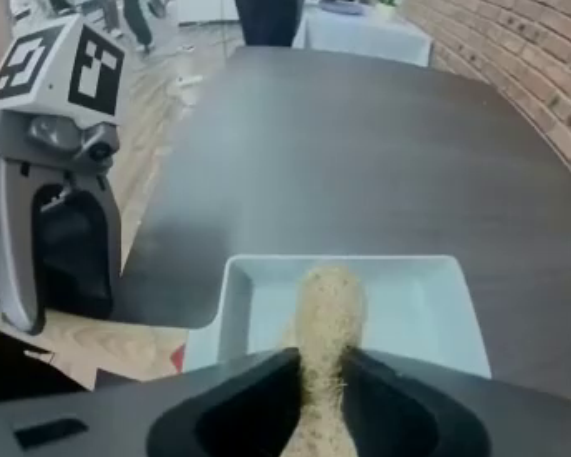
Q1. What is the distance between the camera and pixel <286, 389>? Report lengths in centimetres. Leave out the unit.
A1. 9.7

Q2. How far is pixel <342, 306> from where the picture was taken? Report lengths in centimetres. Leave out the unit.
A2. 11.2

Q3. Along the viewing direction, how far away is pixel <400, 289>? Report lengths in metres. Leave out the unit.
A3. 0.210

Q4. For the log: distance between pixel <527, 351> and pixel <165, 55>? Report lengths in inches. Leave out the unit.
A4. 157.3

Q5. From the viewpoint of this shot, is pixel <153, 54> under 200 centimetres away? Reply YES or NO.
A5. NO

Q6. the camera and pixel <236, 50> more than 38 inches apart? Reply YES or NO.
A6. NO

